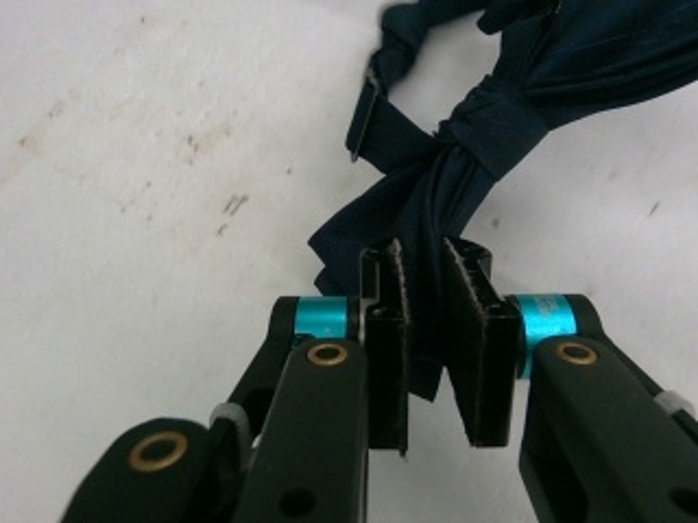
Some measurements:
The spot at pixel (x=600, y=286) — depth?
12.5 centimetres

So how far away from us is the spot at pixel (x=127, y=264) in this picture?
15.9 centimetres

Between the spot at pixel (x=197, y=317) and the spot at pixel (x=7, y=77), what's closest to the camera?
The spot at pixel (x=197, y=317)

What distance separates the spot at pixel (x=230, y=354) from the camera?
14.0 centimetres

